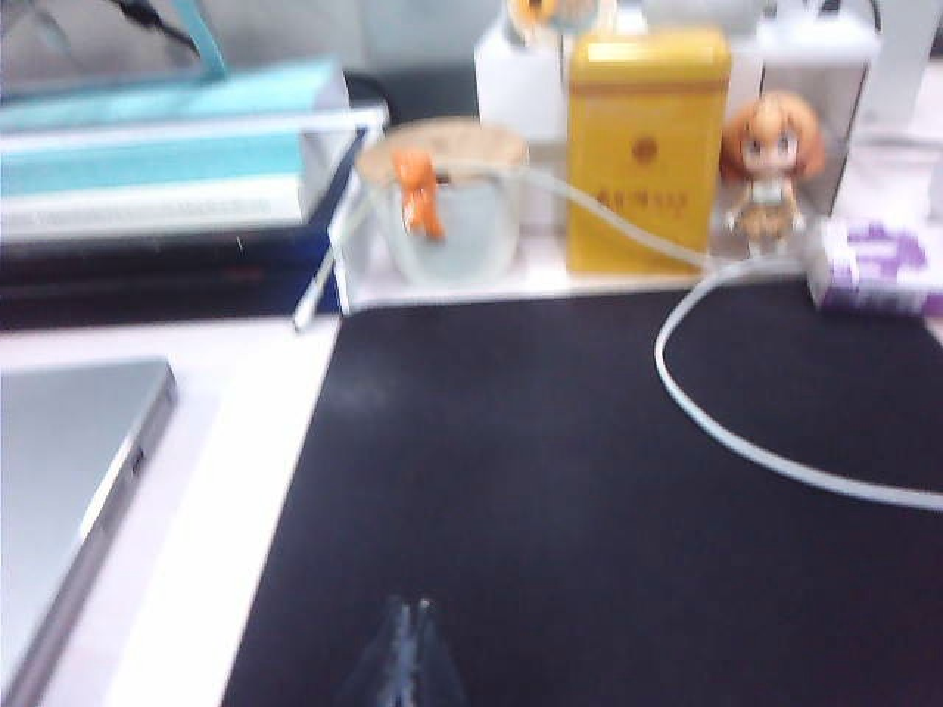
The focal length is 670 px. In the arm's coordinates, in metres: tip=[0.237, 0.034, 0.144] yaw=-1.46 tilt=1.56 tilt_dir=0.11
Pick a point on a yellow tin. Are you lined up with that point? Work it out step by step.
Yellow tin: pixel (650, 92)
Where the gripper would land if it went straight down: below the image
Offset right in the image: about 0.091 m
Offset up in the image: about 0.312 m
Image right, in the arm's axes = (cos(yaw), sin(yaw)) = (cos(-1.46), sin(-1.46)) = (0.111, -0.994)
Image up, in the arm's axes = (-sin(yaw), cos(yaw)) = (0.994, 0.111)
Move = offset right * image right + offset up * image up = 0.091 * (0.111, -0.994) + 0.312 * (0.994, 0.111) = (0.320, -0.056) m
Goal = tip + move = (0.237, 0.034) + (0.320, -0.056) = (0.557, -0.022) m
Distance to move = sqrt(0.320^2 + (-0.056)^2) = 0.325 m
Lined up (within 0.02 m)? 0.325 >= 0.02, so no
